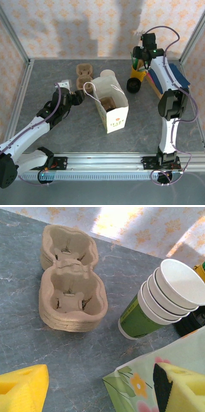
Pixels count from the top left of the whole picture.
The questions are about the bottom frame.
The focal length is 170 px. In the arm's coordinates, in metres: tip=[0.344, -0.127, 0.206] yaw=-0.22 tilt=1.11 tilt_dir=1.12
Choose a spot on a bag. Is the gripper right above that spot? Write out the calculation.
Bag: at (202, 348)
Where the gripper would land: (45, 404)
Offset right in the picture ≈ 0.082 m
Offset up in the picture ≈ 0.023 m
Picture right, in the arm's axes = (cos(yaw), sin(yaw)) = (cos(-0.22), sin(-0.22)) = (0.976, -0.218)
Picture up, in the arm's axes = (-sin(yaw), cos(yaw)) = (0.218, 0.976)
Move = offset right · picture right + offset up · picture up = 0.082 · (0.976, -0.218) + 0.023 · (0.218, 0.976) = (0.085, 0.005) m
Goal = tip + move = (0.344, -0.127) + (0.085, 0.005) = (0.429, -0.122) m
Distance to move = √(0.085² + 0.005²) = 0.085 m
Lined up (within 0.02 m)? 0.085 ≥ 0.02, so no
